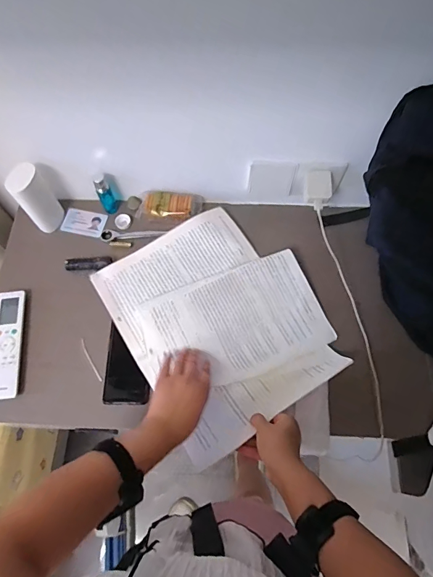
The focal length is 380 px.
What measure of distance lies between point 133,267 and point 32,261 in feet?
0.644

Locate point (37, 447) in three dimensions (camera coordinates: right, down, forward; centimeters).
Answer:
(-46.6, 41.4, 100.3)

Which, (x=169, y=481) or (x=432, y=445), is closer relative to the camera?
(x=432, y=445)

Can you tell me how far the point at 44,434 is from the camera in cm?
104.6

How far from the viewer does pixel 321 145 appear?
0.897 metres

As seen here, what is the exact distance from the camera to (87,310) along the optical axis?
2.331 feet

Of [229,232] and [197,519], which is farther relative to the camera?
[229,232]

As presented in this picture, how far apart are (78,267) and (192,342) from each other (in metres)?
0.269

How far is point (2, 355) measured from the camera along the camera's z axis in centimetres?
66.4

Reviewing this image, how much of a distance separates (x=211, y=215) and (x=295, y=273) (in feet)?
0.661

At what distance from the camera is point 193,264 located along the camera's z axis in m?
0.747

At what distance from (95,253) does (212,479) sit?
92.8 centimetres

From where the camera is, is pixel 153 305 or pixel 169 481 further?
pixel 169 481

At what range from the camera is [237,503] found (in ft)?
2.294

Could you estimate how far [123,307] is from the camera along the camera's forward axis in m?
0.704

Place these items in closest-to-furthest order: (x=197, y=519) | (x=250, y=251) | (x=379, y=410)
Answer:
1. (x=197, y=519)
2. (x=379, y=410)
3. (x=250, y=251)

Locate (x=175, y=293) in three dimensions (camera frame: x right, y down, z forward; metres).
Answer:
(-0.074, 0.009, 0.693)

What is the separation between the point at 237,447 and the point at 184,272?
1.083 feet

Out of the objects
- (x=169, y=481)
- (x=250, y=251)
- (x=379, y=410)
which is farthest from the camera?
(x=169, y=481)

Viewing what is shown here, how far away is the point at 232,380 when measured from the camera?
0.655 metres

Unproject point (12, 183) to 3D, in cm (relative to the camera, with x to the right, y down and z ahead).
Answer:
(-35.2, -18.1, 66.2)

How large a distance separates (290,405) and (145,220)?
17.64 inches

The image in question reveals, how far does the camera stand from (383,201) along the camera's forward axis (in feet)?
1.670
